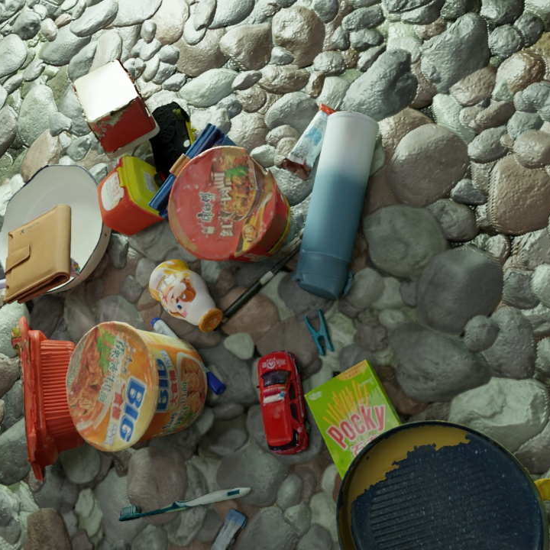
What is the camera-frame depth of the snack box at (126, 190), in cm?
98.0
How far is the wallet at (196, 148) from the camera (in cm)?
91.4
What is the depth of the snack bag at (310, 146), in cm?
89.7
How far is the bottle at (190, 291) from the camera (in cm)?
89.8
